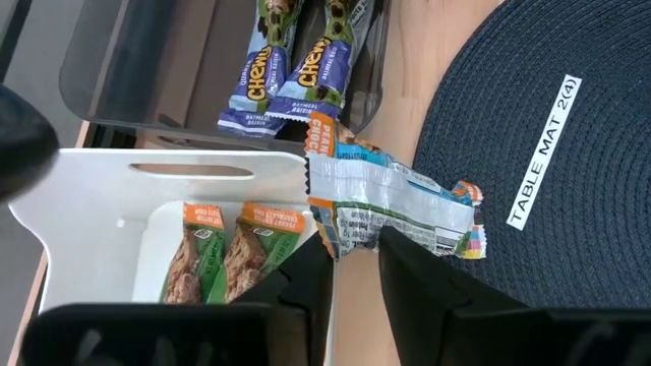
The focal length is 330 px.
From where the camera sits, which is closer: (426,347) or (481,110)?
(426,347)

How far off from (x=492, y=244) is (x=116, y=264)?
0.673ft

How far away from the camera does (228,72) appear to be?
8.78 inches

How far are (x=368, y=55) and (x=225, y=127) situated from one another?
0.102m

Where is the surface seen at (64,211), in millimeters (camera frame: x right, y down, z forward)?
(-119, 12, 147)

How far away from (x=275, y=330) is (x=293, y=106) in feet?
0.529

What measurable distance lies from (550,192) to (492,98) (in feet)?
0.211

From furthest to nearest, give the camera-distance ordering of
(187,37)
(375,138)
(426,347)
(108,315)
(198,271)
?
1. (187,37)
2. (375,138)
3. (198,271)
4. (426,347)
5. (108,315)

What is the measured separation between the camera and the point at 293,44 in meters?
0.211

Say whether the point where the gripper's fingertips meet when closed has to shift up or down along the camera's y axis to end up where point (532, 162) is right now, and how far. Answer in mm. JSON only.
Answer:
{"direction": "up", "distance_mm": 33}

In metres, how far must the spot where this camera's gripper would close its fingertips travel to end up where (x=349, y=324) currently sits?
0.098

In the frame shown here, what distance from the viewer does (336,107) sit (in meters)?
0.182

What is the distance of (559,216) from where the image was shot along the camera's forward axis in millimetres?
181

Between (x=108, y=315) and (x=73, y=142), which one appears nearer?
(x=108, y=315)

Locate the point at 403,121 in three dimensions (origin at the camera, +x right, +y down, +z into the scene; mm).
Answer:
(47, -40, 205)

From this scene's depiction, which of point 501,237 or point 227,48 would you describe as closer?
point 501,237

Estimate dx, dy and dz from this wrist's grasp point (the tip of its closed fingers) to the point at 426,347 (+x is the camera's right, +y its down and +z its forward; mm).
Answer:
(10, 14, -43)

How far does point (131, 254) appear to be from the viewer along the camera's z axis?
18.5 centimetres

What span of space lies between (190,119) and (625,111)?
264 mm

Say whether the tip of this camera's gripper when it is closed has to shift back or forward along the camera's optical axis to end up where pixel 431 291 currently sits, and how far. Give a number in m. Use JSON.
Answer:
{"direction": "back", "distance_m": 0.045}

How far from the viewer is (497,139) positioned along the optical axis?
0.635ft

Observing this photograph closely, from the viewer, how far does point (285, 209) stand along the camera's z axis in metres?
0.195

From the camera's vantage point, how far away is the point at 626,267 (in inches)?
6.74

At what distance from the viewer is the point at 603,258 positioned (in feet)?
0.568

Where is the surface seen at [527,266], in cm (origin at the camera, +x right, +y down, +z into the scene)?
(10.9, 4.4, 17.8)

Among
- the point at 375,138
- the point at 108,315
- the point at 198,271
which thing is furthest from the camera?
the point at 375,138
